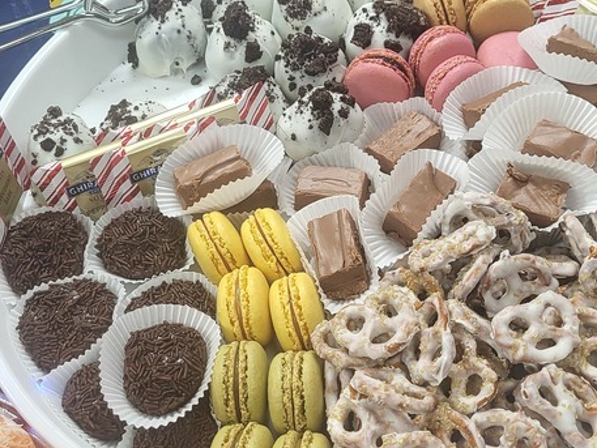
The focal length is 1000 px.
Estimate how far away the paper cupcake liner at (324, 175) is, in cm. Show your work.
Edges: (278, 188), (383, 178)
Real size: about 5.5 cm
Size in pixels = sqrt((383 - 278)^2 + (188 - 178)^2) = 105 px
Depth = focal length * real size / size in pixels = 1000 * 5.5 / 105 = 52.4 cm
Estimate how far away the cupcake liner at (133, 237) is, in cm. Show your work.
Edges: (88, 248), (189, 249)
Real size: about 5.2 cm
Size in pixels = sqrt((189 - 88)^2 + (249 - 248)^2) = 101 px
Depth = focal length * real size / size in pixels = 1000 * 5.2 / 101 = 51.5 cm
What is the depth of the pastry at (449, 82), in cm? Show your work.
Edges: (429, 104), (475, 58)
Real size: about 3.7 cm
Size in pixels = sqrt((475 - 429)^2 + (104 - 58)^2) = 65 px
Depth = focal length * real size / size in pixels = 1000 * 3.7 / 65 = 56.9 cm
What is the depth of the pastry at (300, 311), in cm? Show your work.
Edges: (296, 272), (296, 350)
Real size: about 3.6 cm
Size in pixels = 350 - 272 = 78 px
Depth = focal length * real size / size in pixels = 1000 * 3.6 / 78 = 46.2 cm
